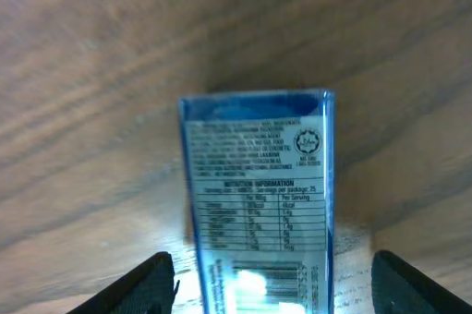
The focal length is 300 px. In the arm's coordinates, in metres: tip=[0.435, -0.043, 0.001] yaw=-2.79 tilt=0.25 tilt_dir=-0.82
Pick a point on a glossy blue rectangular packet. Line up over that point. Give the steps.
Glossy blue rectangular packet: at (257, 203)
Spot straight below the gripper: (268, 274)
Offset right in the picture ≈ -0.001 m
Offset up in the picture ≈ 0.029 m
Picture right, in the arm's axes = (cos(yaw), sin(yaw)) = (cos(-2.79), sin(-2.79)) = (-0.939, -0.344)
Picture up, in the arm's axes = (-sin(yaw), cos(yaw)) = (0.344, -0.939)
Move = offset right * picture right + offset up * picture up = -0.001 * (-0.939, -0.344) + 0.029 * (0.344, -0.939) = (0.011, -0.027) m
New position = tip + move = (0.435, -0.043) + (0.011, -0.027) = (0.446, -0.070) m
Length of the move = sqrt(0.011^2 + (-0.027)^2) = 0.029 m
Lined up before the move (within 0.02 m)? 0.029 >= 0.02, so no
